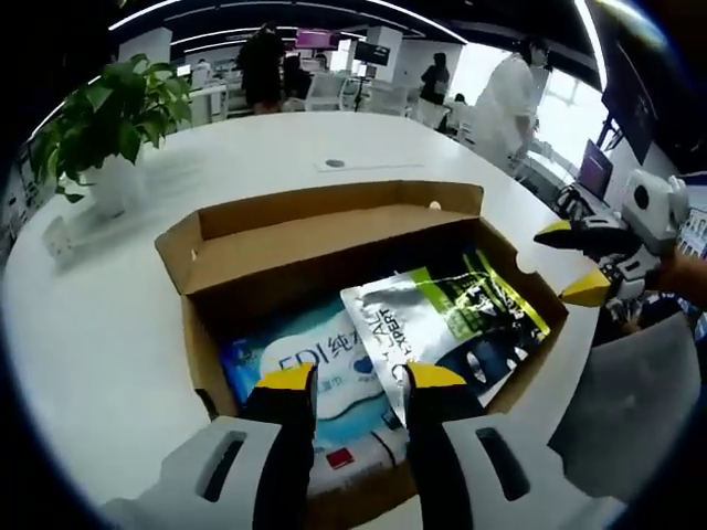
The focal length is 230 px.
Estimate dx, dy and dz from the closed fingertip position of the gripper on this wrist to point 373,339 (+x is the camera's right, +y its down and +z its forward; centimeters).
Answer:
(1.1, 0.2, 2.9)

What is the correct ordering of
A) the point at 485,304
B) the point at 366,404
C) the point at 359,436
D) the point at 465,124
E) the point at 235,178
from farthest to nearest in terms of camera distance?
the point at 465,124, the point at 235,178, the point at 485,304, the point at 366,404, the point at 359,436

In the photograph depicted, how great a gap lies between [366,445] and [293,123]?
85.2 cm

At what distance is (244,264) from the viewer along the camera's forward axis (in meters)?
0.153

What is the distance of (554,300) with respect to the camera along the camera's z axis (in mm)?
175

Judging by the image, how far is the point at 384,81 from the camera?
246.7 cm

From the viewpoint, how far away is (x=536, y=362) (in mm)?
135

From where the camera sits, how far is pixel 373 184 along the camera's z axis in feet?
1.089

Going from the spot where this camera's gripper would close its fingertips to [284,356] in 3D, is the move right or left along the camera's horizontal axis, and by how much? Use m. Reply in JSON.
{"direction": "left", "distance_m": 0.056}

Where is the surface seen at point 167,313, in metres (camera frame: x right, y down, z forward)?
(-0.212, 0.055, 0.184)

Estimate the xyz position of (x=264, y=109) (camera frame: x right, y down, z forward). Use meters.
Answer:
(-1.083, -1.701, 2.029)

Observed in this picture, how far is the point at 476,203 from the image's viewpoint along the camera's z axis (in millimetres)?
249

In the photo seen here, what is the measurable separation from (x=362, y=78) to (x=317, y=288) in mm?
4097

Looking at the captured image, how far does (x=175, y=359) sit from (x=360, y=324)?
0.186 m

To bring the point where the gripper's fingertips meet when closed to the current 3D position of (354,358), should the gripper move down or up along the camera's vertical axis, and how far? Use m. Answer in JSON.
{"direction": "down", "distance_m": 0.021}

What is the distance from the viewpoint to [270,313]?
16.9cm

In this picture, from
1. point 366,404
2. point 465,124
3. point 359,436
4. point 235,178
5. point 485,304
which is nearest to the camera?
point 359,436

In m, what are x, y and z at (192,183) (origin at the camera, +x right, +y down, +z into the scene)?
(-0.331, -0.155, 0.351)

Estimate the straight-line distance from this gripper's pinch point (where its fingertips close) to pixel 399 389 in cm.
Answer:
3.8

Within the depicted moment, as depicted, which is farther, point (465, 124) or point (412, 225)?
point (465, 124)

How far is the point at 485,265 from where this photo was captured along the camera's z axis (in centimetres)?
22.1

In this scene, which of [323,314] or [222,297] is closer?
[222,297]

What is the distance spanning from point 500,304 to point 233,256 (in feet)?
0.780

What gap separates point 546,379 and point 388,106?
3298 millimetres

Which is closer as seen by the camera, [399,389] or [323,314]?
[399,389]

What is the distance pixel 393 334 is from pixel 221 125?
90.9cm

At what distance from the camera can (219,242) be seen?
220 millimetres
